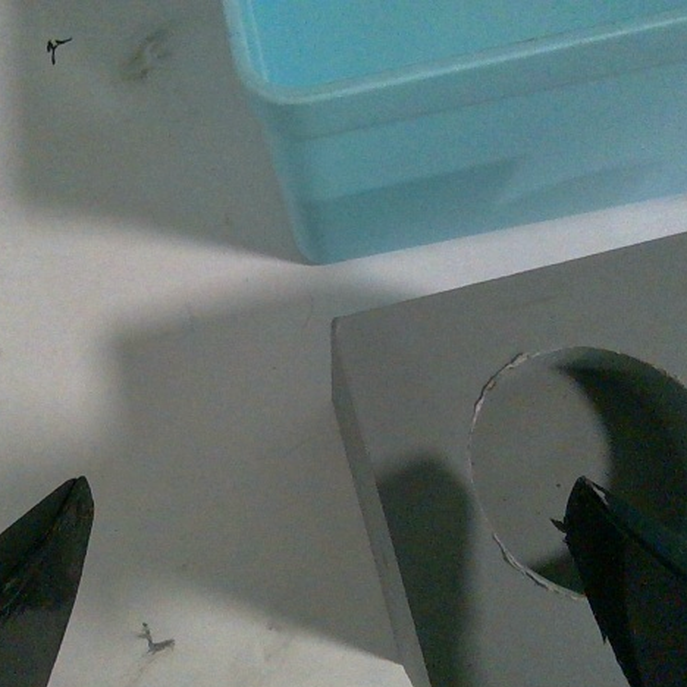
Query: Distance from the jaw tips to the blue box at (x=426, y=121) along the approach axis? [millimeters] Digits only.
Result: 73
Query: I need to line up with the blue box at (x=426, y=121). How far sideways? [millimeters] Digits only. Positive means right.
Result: 30
